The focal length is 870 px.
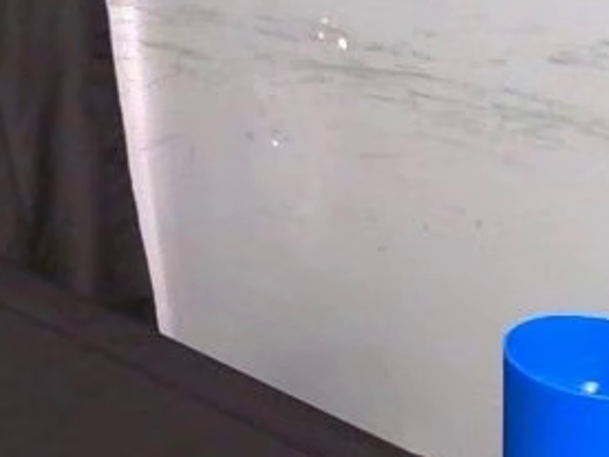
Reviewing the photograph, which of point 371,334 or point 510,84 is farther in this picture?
point 371,334

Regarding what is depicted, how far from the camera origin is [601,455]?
28.5 cm

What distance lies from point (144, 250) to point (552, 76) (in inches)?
20.28

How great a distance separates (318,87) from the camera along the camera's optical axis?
873 millimetres

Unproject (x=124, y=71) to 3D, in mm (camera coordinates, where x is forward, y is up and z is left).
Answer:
(1050, 188, 217)

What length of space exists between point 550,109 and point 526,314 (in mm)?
180

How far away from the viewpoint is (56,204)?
3.288 ft

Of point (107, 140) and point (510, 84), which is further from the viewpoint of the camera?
point (107, 140)

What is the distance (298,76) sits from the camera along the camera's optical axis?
885mm

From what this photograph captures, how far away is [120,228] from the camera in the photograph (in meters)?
1.017

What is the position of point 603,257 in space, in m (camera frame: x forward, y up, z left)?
(0.719, -0.024, -0.237)

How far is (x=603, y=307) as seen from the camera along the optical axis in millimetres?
730

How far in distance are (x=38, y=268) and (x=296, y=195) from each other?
0.324 m

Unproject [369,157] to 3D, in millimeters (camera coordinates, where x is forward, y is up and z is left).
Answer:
(853, 66, -61)

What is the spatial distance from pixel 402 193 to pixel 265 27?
0.731ft

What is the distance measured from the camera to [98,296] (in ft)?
3.399

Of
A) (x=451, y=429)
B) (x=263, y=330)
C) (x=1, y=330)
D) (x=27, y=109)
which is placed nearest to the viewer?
(x=1, y=330)

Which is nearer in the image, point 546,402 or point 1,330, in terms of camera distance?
point 546,402

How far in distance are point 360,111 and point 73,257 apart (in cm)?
39.9

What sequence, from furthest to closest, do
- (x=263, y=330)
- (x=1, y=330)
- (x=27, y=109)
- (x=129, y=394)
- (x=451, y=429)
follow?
1. (x=263, y=330)
2. (x=27, y=109)
3. (x=451, y=429)
4. (x=1, y=330)
5. (x=129, y=394)

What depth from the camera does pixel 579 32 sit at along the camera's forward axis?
0.687 m

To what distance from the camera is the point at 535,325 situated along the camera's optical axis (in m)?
0.328

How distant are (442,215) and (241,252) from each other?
0.942 ft
